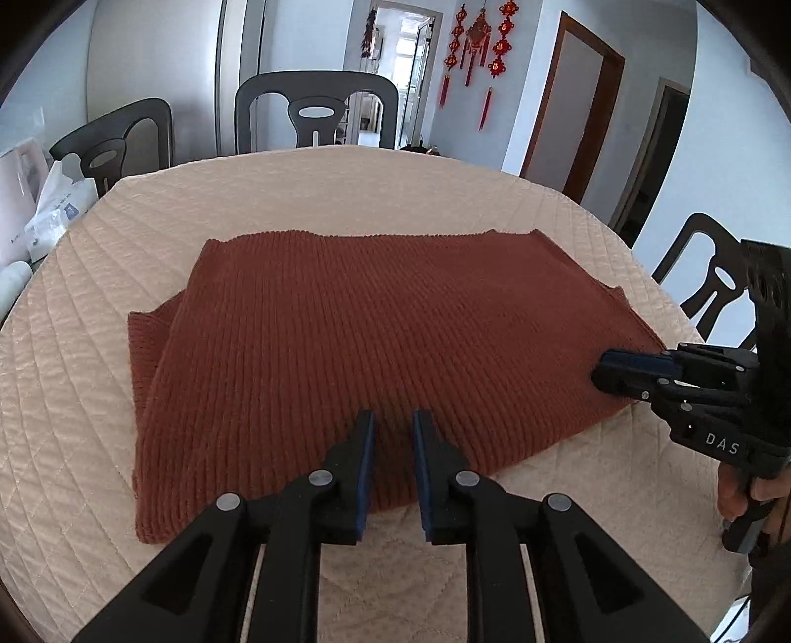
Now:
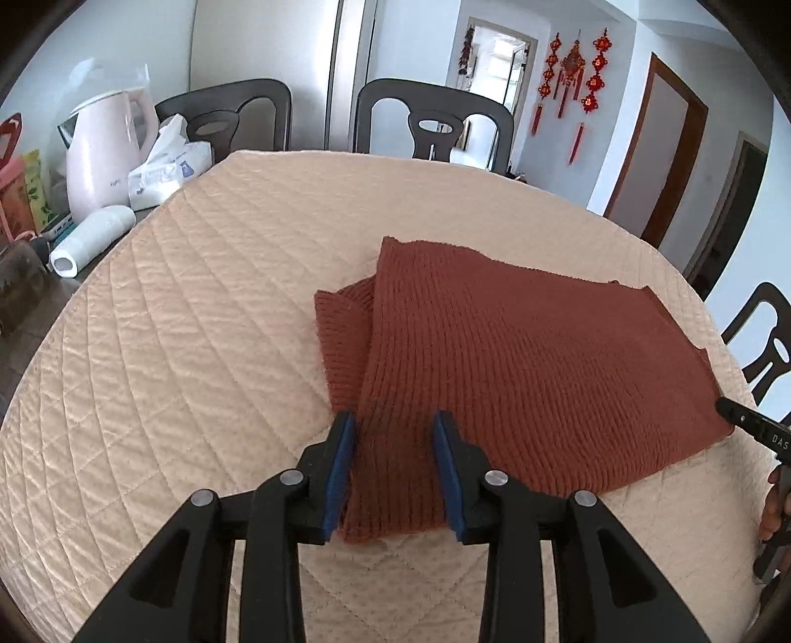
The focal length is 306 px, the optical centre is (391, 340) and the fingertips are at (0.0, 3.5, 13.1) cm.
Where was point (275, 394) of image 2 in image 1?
[106, 416]
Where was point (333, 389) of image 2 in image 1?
[139, 407]
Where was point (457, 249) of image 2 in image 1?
[284, 234]
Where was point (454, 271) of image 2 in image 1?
[277, 259]
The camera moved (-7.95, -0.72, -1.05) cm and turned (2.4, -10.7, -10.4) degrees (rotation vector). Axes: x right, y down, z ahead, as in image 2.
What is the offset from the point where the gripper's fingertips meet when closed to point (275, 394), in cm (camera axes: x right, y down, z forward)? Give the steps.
Match in image 1: (106, 416)
Lens distortion: too large to triangulate
Estimated depth ≈ 14.4 cm
Right of the camera ≈ -5.8 cm
Down from the camera ≈ 2.8 cm
Offset = (right, down, depth) - fingertips = (-5.8, 2.8, 14.4) - (0.0, 3.5, 13.1) = (-5.8, -0.7, 1.3) cm
Between the fingers? no
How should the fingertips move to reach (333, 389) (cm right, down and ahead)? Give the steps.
Match in image 1: (139, 407)
Lens distortion: too large to triangulate
Estimated depth ≈ 13.6 cm
Right of the camera = (x - centre x) · depth / focal length = (333 - 391) · 13.6 / 306 = -2.6 cm
Down from the camera = (y - centre y) · depth / focal length = (389 - 340) · 13.6 / 306 = 2.2 cm
Offset = (right, down, depth) - fingertips = (-2.6, 2.2, 13.6) - (0.0, 3.5, 13.1) = (-2.6, -1.3, 0.5) cm
Between the fingers? maybe
